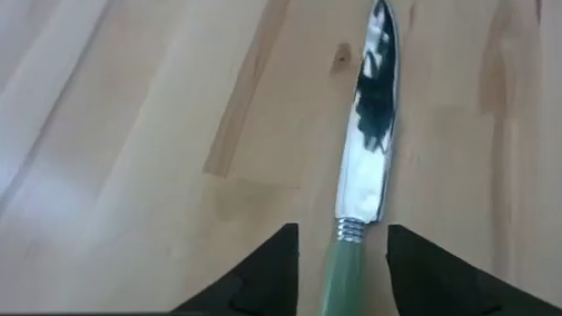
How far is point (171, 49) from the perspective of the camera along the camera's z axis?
0.195 metres

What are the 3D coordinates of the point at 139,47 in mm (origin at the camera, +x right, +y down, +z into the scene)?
(-74, -59, 201)

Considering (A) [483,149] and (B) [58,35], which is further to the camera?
(B) [58,35]

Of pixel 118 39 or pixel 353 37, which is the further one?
pixel 118 39

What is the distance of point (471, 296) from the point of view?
0.059 metres

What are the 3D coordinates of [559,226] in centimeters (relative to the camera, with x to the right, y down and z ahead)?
(9.8, 2.4, 11.7)

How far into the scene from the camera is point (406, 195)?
0.134 m

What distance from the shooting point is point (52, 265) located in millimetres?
156

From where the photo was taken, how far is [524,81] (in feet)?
0.468

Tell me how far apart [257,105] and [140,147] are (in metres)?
0.057

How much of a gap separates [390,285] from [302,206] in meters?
0.044

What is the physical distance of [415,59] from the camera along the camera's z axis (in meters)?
0.159

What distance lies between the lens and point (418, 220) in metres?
0.129

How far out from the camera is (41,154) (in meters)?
0.184

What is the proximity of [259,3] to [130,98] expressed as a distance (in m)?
0.082

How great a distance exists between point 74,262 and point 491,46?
0.201 m

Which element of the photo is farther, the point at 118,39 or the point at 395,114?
the point at 118,39

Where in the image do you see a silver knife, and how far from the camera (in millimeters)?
(358, 195), 134 millimeters
